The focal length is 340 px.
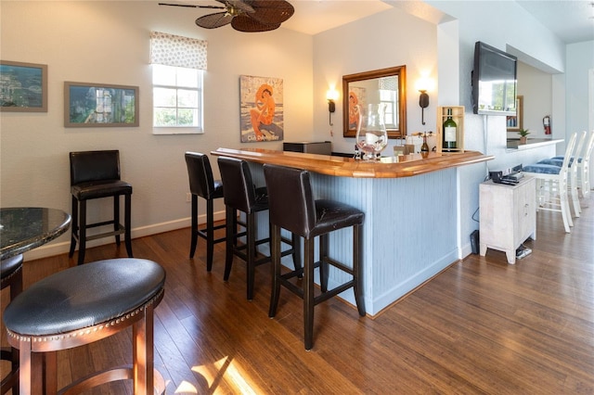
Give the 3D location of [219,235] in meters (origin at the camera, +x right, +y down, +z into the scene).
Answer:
(-0.88, 0.44, 3.90)

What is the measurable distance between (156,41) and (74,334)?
368cm

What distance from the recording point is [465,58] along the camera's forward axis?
122 inches

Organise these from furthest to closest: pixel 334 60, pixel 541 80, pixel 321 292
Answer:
pixel 541 80 > pixel 334 60 > pixel 321 292

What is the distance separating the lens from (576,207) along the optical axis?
4.64 m

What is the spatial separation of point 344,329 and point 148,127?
10.5 ft

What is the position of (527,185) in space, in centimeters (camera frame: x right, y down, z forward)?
(223, -11, 332)

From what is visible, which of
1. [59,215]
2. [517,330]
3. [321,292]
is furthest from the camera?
[321,292]

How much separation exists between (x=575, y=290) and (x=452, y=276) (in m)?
0.83

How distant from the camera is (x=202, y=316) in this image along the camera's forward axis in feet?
7.48

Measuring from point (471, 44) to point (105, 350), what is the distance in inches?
147

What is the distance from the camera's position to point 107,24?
361 cm

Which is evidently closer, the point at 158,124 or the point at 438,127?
the point at 438,127

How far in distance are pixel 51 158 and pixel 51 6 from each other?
1438mm

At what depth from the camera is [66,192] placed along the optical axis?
139 inches

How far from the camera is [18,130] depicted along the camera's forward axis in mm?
3205

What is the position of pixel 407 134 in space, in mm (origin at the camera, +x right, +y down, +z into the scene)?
(1461, -825, 4520)

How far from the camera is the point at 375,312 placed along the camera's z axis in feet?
7.36

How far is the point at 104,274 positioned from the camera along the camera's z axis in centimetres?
127

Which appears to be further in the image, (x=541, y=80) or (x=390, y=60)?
(x=541, y=80)

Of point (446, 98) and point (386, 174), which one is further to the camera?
point (446, 98)

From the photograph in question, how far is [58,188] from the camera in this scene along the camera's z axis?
349 centimetres

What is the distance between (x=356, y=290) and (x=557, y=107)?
22.4 feet
